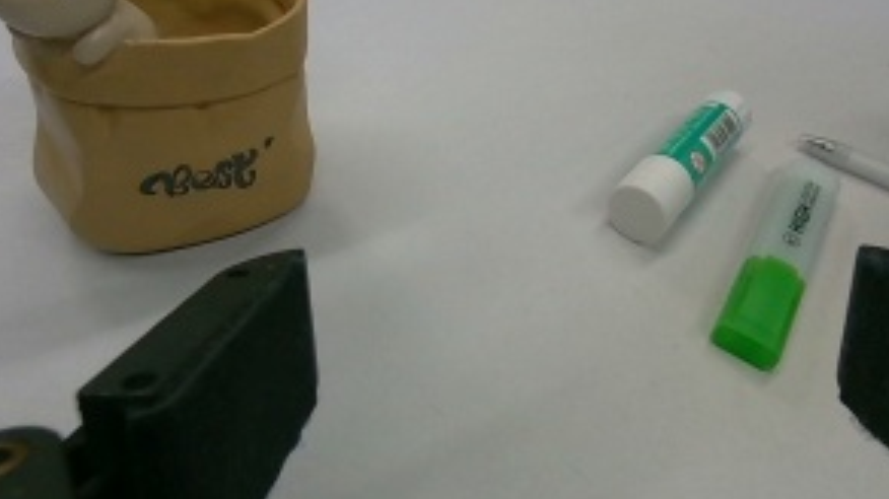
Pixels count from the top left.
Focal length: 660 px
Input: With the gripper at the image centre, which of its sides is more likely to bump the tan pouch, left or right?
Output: Left
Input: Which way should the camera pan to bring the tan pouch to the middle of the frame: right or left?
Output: Left
